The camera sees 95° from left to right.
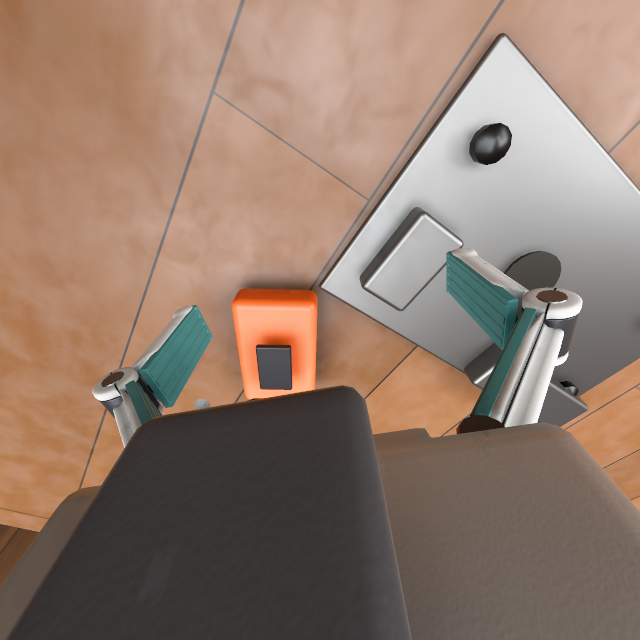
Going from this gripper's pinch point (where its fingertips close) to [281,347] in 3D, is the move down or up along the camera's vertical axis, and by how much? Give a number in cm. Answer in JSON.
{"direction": "down", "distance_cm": 3.9}

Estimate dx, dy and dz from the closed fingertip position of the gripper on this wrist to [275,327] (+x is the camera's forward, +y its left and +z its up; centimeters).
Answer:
(10.4, 4.2, -2.1)

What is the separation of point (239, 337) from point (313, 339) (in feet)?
0.236

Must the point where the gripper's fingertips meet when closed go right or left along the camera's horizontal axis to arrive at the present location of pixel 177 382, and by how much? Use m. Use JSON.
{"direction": "left", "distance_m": 0.070}

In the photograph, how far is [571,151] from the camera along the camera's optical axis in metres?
0.223

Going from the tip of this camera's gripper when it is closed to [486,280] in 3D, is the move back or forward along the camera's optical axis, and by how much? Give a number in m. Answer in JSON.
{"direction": "back", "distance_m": 0.048}

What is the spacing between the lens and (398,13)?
18.8 centimetres

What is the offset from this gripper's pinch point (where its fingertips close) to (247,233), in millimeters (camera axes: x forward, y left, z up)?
(91, 65, 64)

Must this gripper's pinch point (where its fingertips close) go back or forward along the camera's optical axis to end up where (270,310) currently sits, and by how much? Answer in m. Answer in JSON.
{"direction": "forward", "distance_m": 0.094}

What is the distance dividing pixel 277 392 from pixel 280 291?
0.115 metres

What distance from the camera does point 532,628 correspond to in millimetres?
30

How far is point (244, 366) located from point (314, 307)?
10.0 cm

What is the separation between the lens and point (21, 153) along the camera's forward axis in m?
0.228

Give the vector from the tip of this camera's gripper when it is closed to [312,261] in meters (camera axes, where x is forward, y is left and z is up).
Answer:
(0.105, 0.007, 0.042)

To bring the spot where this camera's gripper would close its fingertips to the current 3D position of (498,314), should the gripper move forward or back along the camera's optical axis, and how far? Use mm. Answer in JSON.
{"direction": "back", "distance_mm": 56}

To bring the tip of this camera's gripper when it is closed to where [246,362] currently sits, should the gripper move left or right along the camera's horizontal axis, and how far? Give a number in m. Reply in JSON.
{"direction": "left", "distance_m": 0.076}

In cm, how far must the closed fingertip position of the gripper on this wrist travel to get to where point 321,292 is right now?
12.4

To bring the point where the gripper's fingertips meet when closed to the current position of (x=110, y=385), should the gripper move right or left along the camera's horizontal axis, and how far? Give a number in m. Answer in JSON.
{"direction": "left", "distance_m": 0.085}

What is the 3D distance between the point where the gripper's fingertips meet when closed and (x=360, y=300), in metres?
0.126

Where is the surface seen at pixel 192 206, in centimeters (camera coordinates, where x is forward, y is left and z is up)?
(25.0, 10.9, 9.7)
